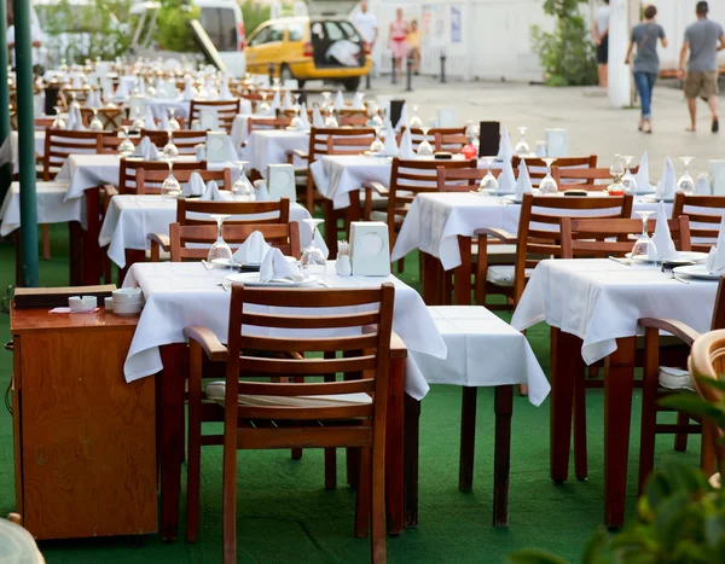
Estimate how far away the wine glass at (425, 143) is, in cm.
904.3
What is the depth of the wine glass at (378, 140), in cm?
932.0
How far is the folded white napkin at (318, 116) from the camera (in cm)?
1145.3
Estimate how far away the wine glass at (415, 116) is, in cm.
1086.7
